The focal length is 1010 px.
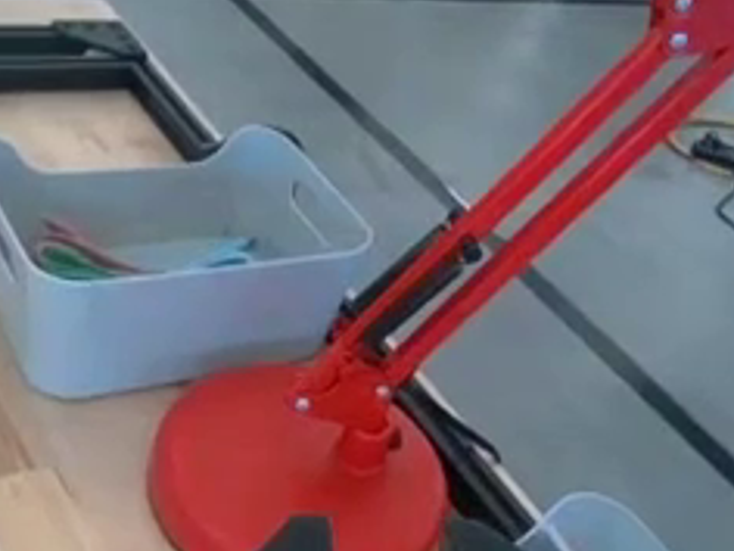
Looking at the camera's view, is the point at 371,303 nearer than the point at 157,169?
Yes

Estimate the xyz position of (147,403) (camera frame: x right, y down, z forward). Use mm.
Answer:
(-117, 68, 531)

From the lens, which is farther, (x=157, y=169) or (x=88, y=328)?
(x=157, y=169)

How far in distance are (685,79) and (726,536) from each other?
1875 millimetres

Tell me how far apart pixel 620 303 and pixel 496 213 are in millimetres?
2374

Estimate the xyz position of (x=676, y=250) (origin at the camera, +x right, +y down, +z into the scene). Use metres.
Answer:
(0.884, -0.063, 3.035)

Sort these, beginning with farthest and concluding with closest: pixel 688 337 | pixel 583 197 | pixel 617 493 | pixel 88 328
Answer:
pixel 688 337 > pixel 617 493 > pixel 88 328 > pixel 583 197

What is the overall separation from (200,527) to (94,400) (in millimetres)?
114

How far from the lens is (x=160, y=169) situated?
2.043 feet

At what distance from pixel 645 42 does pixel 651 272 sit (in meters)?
2.583

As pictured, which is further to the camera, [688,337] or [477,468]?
[688,337]

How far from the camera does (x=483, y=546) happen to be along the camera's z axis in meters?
0.097

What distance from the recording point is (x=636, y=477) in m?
2.145

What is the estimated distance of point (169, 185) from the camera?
626 millimetres

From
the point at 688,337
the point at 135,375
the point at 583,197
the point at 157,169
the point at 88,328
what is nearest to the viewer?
the point at 583,197

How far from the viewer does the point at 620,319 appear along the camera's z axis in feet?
8.679

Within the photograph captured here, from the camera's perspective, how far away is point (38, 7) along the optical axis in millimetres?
879

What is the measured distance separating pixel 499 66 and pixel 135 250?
3384 mm

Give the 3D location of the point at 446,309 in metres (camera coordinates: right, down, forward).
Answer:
(0.033, 0.016, 0.447)

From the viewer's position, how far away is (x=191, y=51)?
3.283 meters

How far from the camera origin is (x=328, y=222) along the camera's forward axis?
24.03 inches

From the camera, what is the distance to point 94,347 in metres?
0.498

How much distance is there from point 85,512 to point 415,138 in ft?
9.275
